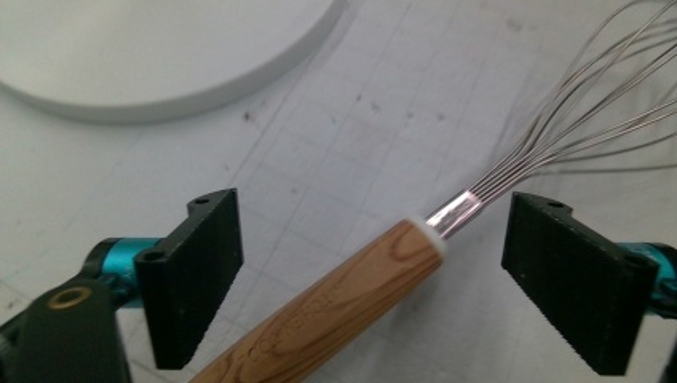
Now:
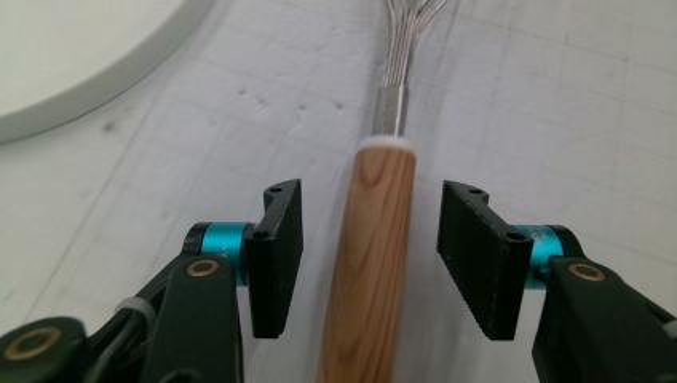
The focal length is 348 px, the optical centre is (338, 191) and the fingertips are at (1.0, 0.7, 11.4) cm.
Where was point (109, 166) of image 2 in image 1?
[247, 147]
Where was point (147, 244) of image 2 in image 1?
[278, 214]
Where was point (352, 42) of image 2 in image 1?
[450, 66]
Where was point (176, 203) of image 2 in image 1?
[303, 183]
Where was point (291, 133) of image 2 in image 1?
[400, 135]
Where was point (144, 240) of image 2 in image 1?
[276, 210]
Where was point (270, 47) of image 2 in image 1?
[382, 64]
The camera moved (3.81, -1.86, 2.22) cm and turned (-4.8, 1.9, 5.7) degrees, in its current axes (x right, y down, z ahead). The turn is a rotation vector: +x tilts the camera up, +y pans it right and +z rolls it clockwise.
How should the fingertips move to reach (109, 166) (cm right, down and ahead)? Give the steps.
Match in image 1: (247, 147)
Lens distortion: small
With the camera's turn undone = (247, 147) rotated by (4.8, -1.9, -5.7) degrees = (228, 127)
Disparity in x = 228 − 109 = 119 px
Pixels from centre = 228 − 338 = -110 px
Depth = (focal length × move right − pixels from centre × move ahead) / disparity = (348 × 3.81 − (-110) × 2.22) / 119 = (1325.88 − (-244.2)) / 119 = 1570.08 / 119 = 13.2 cm
Right of the camera = (x − centre x) × depth / focal length = (109 − 338) × 13.2 / 348 = -8.7 cm
Down from the camera = (y − centre y) × depth / focal length = (166 − 191) × 13.2 / 348 = -0.9 cm
Offset = (right, down, depth) − fingertips = (-8.7, -0.9, 13.2) − (1.0, 0.7, 11.4) = (-9.7, -1.6, 1.8) cm
Is that point where the fingertips would close? no
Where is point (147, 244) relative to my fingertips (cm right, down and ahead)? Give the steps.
Match in image 1: (278, 214)
Lens distortion: small
With the camera's turn undone = (278, 214) rotated by (4.8, -1.9, -5.7) degrees = (267, 191)
Disparity in x = 267 − 147 = 120 px
Pixels from centre = 267 − 338 = -71 px
Depth = (focal length × move right − pixels from centre × move ahead) / disparity = (348 × 3.81 − (-71) × 2.22) / 120 = (1325.88 − (-157.62)) / 120 = 1483.5 / 120 = 12.4 cm
Right of the camera = (x − centre x) × depth / focal length = (147 − 338) × 12.4 / 348 = -6.8 cm
Down from the camera = (y − centre y) × depth / focal length = (244 − 191) × 12.4 / 348 = 1.9 cm
Offset = (right, down, depth) − fingertips = (-6.8, 1.9, 12.4) − (1.0, 0.7, 11.4) = (-7.8, 1.2, 1.0) cm
Is that point where the fingertips would close? no
